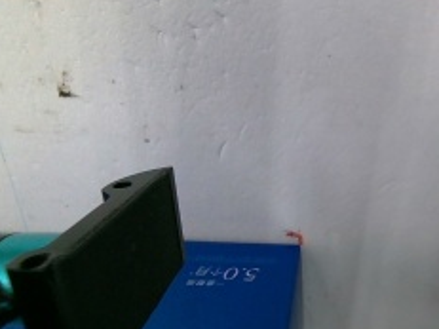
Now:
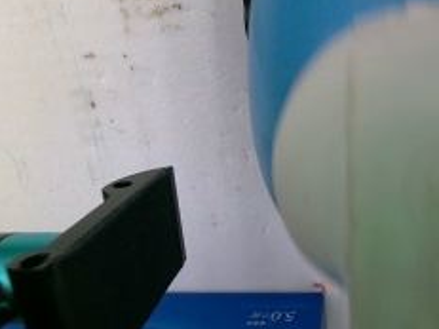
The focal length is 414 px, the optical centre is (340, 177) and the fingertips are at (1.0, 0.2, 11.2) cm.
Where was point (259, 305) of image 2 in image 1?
[209, 258]
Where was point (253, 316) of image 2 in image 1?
[198, 273]
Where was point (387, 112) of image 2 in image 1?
out of view
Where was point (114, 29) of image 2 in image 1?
out of view
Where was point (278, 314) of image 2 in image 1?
[234, 271]
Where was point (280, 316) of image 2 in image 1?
[237, 274]
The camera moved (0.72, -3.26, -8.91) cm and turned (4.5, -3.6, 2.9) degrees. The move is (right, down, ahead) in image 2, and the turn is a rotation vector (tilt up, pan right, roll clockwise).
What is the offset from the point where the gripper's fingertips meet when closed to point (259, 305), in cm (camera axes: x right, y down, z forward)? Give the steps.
Same point in image 1: (209, 258)
Lens distortion: small
Without the rotation = (209, 258) rotated by (-4.5, 3.6, -2.9) degrees = (240, 297)
Parallax in x = 240 − 259 = -19 px
Pixels from centre = 240 − 340 = -100 px
Depth = (focal length × move right − pixels from centre × move ahead) ÷ parallax = (414 × 0.72 − (-100) × (-8.91)) ÷ (-19) = (298.08 − 891) ÷ (-19) = -592.92 ÷ (-19) = 31.2 cm
Right of the camera = (x − centre x) × depth ÷ focal length = (259 − 340) × 31.2 ÷ 414 = -6.1 cm
Down from the camera = (y − centre y) × depth ÷ focal length = (305 − 177) × 31.2 ÷ 414 = 9.6 cm
Offset = (right, down, depth) − fingertips = (-6.1, 9.6, 31.2) − (1.0, 0.2, 11.2) = (-7.1, 9.4, 20.0) cm
Between the fingers? no
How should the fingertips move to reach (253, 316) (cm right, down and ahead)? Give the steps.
Same point in image 1: (198, 273)
Lens distortion: small
Without the rotation = (198, 273) rotated by (-4.5, 3.6, -2.9) degrees = (230, 312)
Parallax in x = 230 − 253 = -23 px
Pixels from centre = 230 − 340 = -110 px
Depth = (focal length × move right − pixels from centre × move ahead) ÷ parallax = (414 × 0.72 − (-110) × (-8.91)) ÷ (-23) = (298.08 − 980.1) ÷ (-23) = -682.02 ÷ (-23) = 29.7 cm
Right of the camera = (x − centre x) × depth ÷ focal length = (253 − 340) × 29.7 ÷ 414 = -6.2 cm
Down from the camera = (y − centre y) × depth ÷ focal length = (316 − 177) × 29.7 ÷ 414 = 10.0 cm
Offset = (right, down, depth) − fingertips = (-6.2, 10.0, 29.7) − (1.0, 0.2, 11.2) = (-7.2, 9.8, 18.5) cm
Between the fingers? no
